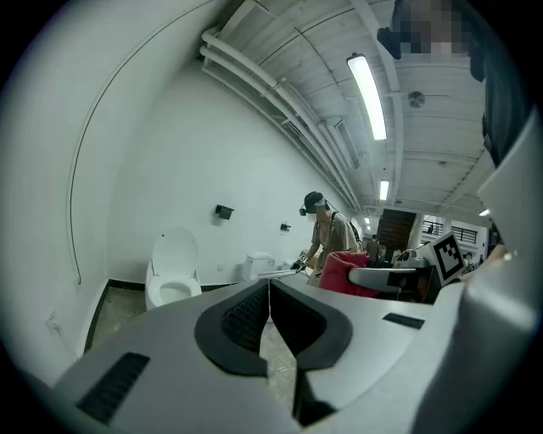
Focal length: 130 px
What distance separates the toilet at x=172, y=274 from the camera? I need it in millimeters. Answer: ~788 mm.
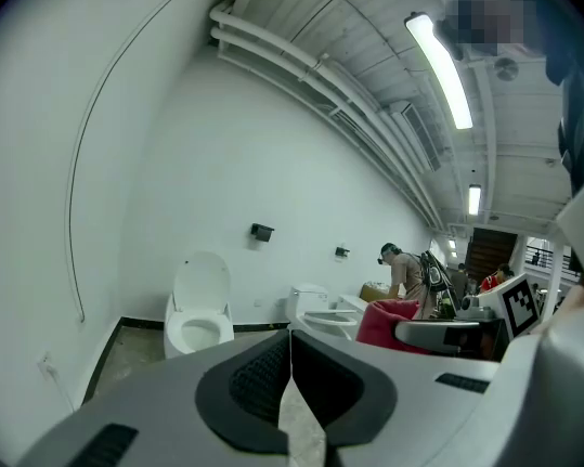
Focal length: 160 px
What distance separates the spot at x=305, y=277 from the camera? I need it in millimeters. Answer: ~1715 mm.
